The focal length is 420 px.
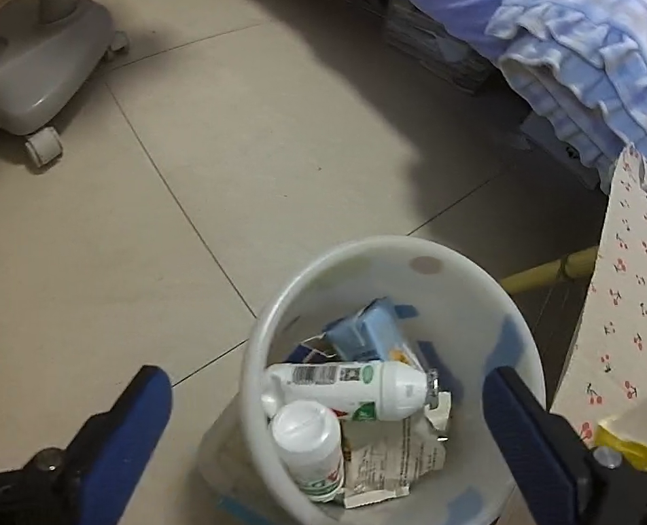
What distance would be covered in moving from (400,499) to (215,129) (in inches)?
23.73

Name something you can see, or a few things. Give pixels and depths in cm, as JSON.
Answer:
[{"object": "white trash bin", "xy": [276, 322], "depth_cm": 20.9}]

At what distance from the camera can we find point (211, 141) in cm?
64.5

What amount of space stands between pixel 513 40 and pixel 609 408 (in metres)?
0.45

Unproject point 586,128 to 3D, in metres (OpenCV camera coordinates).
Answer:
(0.360, -0.183, 0.472)

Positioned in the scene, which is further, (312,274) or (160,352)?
(160,352)

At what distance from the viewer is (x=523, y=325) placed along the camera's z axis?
249 mm

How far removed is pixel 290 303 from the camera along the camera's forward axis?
21.7 centimetres

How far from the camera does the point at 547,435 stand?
0.08 meters

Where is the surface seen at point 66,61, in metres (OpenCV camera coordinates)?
(-0.426, -0.332, 0.538)

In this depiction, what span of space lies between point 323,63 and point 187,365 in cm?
64.6

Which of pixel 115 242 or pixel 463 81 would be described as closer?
pixel 115 242

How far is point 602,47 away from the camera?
354mm

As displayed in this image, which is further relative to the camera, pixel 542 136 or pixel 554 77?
pixel 542 136

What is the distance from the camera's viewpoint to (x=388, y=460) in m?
0.28

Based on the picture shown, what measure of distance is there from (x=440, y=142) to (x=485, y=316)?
0.58 meters

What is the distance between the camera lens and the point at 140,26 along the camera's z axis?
2.483 feet

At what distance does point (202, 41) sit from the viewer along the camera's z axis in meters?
0.76
